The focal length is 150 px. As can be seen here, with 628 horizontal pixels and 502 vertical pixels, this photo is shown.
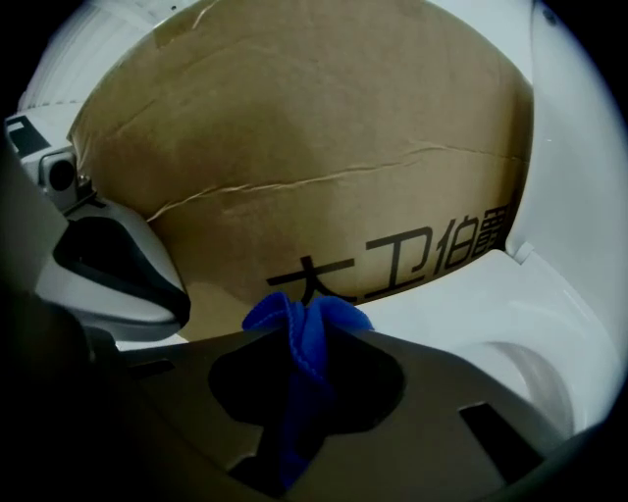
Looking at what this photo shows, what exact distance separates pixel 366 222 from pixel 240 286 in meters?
0.123

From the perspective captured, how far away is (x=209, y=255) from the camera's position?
4.19 inches

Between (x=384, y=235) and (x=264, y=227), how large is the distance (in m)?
0.096

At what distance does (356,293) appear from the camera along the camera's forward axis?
151mm

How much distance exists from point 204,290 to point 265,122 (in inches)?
5.89

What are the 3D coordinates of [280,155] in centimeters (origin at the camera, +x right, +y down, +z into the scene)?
(-1.9, -5.5, 7.7)

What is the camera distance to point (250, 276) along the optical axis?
0.123 m

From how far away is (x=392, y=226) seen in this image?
4.48 inches

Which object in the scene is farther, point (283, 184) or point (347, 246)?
point (347, 246)

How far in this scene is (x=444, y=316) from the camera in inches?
3.90

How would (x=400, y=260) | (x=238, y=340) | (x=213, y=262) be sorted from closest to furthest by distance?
(x=238, y=340) → (x=213, y=262) → (x=400, y=260)

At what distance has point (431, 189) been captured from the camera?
0.323ft

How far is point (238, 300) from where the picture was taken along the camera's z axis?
0.136 metres

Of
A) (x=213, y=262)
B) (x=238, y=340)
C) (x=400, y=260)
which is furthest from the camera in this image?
(x=400, y=260)

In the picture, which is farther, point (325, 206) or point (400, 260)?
point (400, 260)

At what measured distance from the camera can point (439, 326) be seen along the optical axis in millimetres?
95

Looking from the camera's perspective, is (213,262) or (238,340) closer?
(238,340)

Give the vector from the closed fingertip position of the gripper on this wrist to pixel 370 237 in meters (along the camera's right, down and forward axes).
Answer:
(0.054, -0.063, 0.010)

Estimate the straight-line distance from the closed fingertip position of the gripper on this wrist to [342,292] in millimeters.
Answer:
56

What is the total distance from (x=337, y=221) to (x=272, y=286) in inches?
3.26

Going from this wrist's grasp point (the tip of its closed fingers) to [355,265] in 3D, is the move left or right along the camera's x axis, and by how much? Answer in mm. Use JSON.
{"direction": "right", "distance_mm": 45}

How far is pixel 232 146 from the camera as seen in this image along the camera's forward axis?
70 mm

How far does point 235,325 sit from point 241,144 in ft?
0.599

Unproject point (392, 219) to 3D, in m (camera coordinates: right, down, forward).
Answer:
(0.063, -0.025, 0.110)

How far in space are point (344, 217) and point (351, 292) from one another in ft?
0.276

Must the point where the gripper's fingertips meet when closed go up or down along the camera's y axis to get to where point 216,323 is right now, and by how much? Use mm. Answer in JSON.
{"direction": "down", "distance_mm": 37}

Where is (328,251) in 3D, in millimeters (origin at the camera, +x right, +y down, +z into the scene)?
(12, 2, 119)
